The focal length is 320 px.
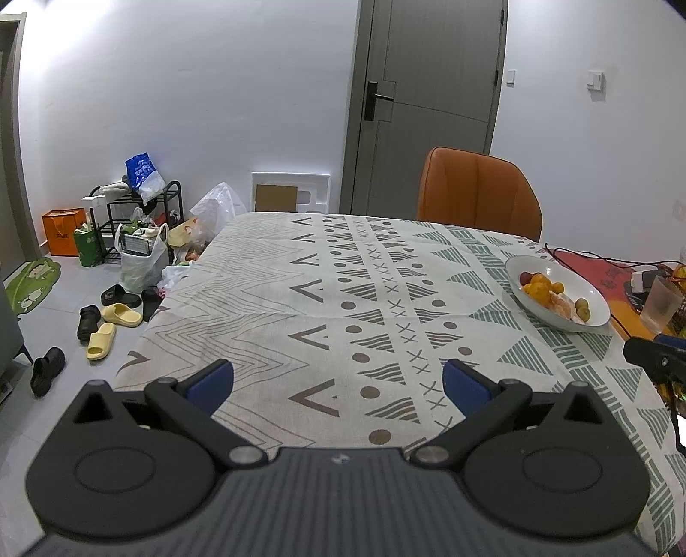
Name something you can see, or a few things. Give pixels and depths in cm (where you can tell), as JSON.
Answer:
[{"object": "cloth", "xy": [343, 300], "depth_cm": 40.9}, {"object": "frosted cup", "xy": [663, 305]}]

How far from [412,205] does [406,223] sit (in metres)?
1.314

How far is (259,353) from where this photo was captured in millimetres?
313

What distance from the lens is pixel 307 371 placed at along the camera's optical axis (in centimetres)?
30.0

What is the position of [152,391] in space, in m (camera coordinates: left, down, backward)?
(0.055, 0.031, -0.079)

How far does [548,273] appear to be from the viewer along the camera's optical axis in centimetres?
49.8

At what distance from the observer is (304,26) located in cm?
130.3

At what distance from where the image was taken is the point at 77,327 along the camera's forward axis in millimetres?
1239

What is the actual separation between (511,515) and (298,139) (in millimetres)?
1864

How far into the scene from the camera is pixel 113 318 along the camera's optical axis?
4.302 feet

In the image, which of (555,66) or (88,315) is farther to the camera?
(88,315)

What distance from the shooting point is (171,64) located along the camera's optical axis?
4.356ft

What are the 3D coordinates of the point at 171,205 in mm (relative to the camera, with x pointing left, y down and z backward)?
(1061, -505, -1762)

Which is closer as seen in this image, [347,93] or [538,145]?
[538,145]

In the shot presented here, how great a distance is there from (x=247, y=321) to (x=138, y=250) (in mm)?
1544

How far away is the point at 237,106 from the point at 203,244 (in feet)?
2.732

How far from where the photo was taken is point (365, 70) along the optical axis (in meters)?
1.463
